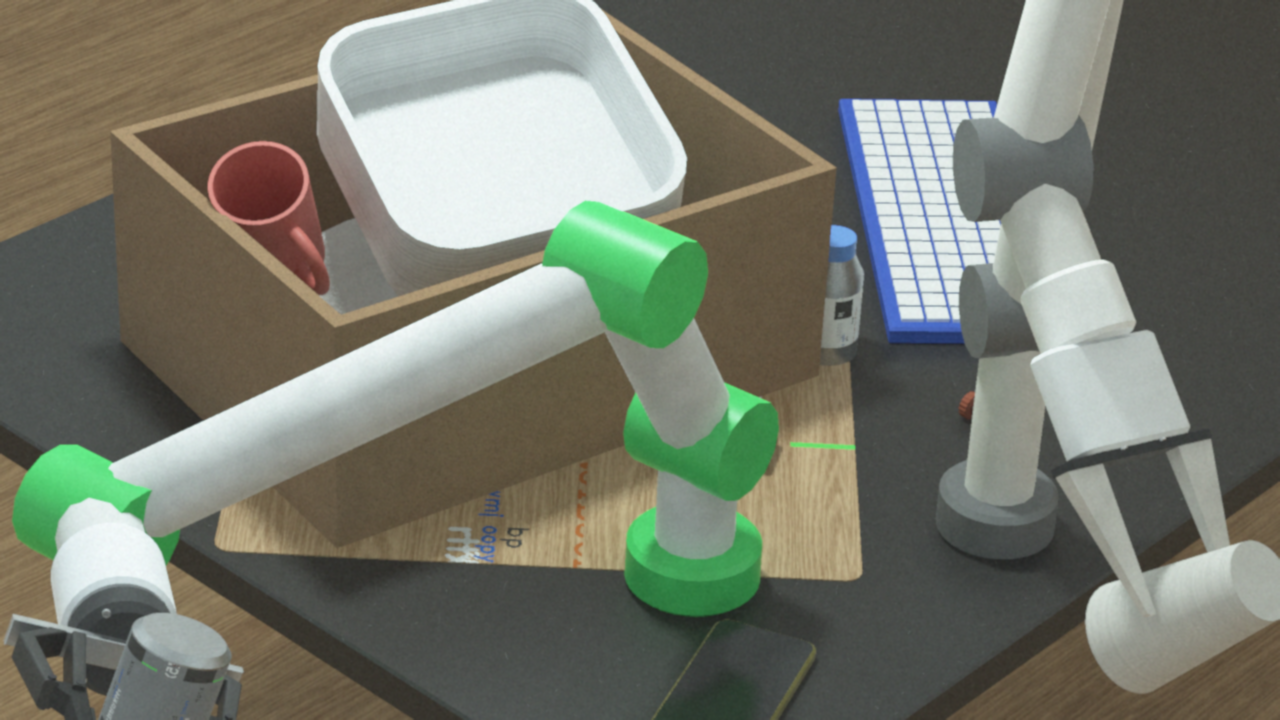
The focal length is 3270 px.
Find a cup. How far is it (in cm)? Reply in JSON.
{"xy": [1184, 616], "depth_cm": 181.7}
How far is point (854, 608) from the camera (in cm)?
210.7
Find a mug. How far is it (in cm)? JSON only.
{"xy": [273, 206], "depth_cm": 224.8}
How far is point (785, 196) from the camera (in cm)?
223.2
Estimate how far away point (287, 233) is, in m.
2.164
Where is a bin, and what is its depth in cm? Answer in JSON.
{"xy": [487, 132], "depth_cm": 229.8}
